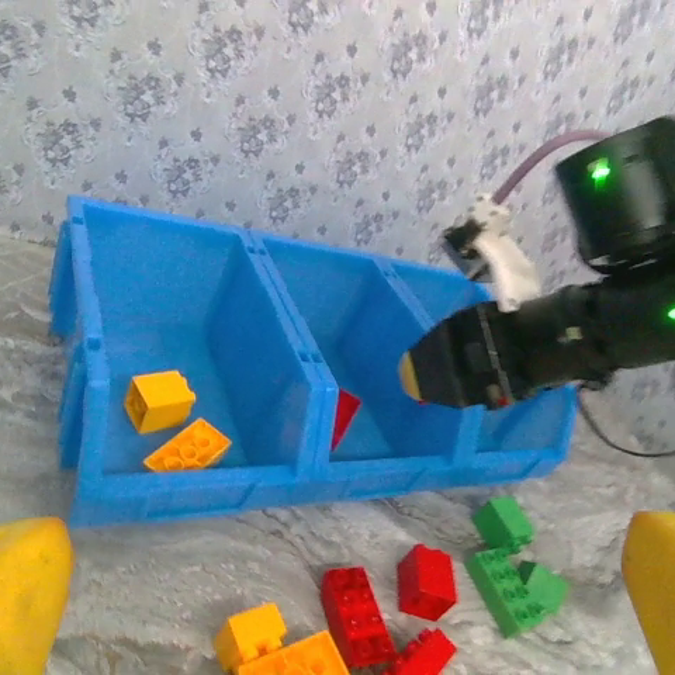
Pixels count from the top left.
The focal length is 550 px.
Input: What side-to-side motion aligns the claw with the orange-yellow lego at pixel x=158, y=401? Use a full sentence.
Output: The lateral move that lines the hand up with the orange-yellow lego at pixel x=158, y=401 is 13.7 cm left.
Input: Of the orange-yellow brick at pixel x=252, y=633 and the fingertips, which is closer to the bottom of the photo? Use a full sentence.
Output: The orange-yellow brick at pixel x=252, y=633 is closer to the bottom edge than the fingertips.
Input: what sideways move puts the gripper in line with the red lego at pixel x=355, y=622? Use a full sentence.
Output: I need to move sideways to line up with the red lego at pixel x=355, y=622, and the move is 0.9 cm right.
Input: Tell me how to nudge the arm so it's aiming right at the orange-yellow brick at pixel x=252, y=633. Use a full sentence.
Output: In the plane normal to the approach direction, the tool must move to align with the orange-yellow brick at pixel x=252, y=633 by 5.1 cm left and 21.8 cm down.
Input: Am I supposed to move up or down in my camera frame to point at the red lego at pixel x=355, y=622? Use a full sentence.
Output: In the wrist camera frame, the gripper points at the red lego at pixel x=355, y=622 by going down.
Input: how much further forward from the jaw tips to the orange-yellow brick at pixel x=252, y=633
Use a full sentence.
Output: The approach depth from the fingertips to the orange-yellow brick at pixel x=252, y=633 is about 14.2 cm.
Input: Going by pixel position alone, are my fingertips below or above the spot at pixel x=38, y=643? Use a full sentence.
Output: The fingertips appear above the spot at pixel x=38, y=643 in the shot.
